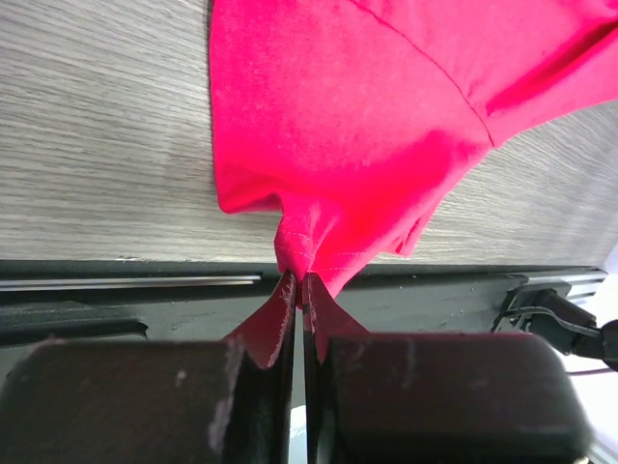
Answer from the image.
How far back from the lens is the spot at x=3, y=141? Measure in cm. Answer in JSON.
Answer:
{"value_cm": 12.0}
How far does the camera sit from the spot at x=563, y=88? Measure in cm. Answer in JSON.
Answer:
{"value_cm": 27.7}
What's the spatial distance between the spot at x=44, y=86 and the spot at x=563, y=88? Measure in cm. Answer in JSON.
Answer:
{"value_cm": 32.0}
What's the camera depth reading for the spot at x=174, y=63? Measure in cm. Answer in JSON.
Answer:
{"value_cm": 13.7}
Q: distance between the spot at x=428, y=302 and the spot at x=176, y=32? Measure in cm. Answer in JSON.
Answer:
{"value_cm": 28.0}
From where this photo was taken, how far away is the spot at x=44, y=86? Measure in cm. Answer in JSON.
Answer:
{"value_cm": 12.0}
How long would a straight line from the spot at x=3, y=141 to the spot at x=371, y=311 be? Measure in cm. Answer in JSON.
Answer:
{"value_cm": 23.6}
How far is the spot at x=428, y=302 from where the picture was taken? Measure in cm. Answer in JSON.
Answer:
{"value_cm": 33.0}
